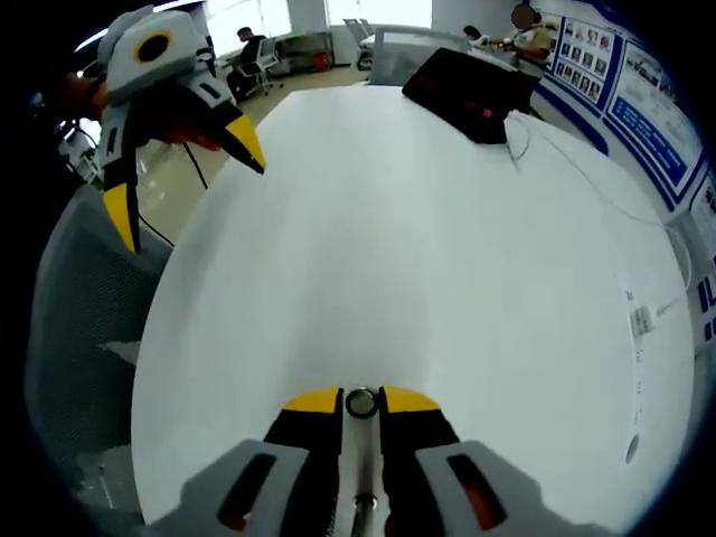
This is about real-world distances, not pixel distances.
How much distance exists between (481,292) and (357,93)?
17.77 inches

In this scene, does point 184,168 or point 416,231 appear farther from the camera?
point 184,168

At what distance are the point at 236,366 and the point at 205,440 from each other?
0.247ft

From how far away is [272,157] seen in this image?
27.1 centimetres

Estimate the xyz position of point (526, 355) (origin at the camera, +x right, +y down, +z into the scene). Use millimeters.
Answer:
(131, 62, 146)

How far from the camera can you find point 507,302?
168 mm

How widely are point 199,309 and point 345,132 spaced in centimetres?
28.8

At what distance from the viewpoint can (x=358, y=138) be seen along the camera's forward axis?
0.279 m

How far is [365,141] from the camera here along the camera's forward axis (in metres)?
0.275

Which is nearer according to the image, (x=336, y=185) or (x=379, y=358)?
(x=379, y=358)

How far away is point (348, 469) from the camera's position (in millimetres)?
119

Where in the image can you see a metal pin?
(360, 404)

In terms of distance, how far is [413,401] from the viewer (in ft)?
0.279

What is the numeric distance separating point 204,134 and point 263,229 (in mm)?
110

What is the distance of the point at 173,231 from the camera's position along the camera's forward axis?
4.262 feet

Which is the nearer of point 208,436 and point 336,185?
point 208,436

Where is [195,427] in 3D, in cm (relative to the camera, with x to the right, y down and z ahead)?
(-13.7, 12.4, 12.7)

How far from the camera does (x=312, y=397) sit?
0.287 ft
